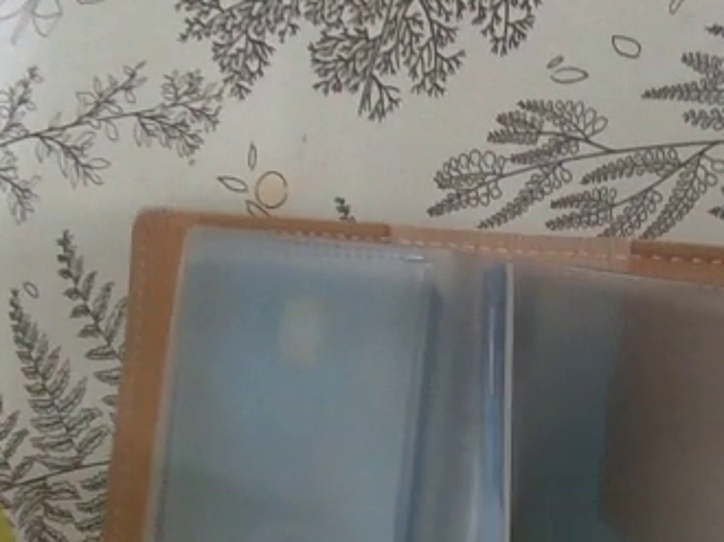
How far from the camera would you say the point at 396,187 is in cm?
15.7

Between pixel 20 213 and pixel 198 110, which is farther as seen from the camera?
pixel 20 213

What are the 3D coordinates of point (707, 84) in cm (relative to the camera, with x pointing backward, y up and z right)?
(-13.0, 2.9, 5.4)

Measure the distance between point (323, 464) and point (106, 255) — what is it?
73mm

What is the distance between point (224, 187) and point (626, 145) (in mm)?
82

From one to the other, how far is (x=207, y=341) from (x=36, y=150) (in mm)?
69

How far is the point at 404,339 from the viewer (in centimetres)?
14.6

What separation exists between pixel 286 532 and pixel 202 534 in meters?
0.021

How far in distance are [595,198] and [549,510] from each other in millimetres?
51

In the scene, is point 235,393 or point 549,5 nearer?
point 549,5

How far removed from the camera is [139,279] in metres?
0.188

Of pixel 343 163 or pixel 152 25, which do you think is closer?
pixel 343 163

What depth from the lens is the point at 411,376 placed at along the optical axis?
0.145 meters

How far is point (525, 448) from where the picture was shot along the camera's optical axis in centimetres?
13.2

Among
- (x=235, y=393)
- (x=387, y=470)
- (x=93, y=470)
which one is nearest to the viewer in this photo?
(x=387, y=470)

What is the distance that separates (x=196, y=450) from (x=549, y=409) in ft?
0.247

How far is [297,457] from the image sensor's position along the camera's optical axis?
15.6 cm

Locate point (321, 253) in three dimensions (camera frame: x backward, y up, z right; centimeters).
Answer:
(-16.1, 0.3, -0.7)

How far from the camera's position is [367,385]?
149 mm

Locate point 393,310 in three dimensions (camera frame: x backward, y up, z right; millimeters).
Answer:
(-148, -7, 6)

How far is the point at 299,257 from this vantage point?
0.535 feet

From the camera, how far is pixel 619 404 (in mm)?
125

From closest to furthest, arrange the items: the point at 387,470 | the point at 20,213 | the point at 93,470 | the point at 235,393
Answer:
1. the point at 387,470
2. the point at 235,393
3. the point at 93,470
4. the point at 20,213
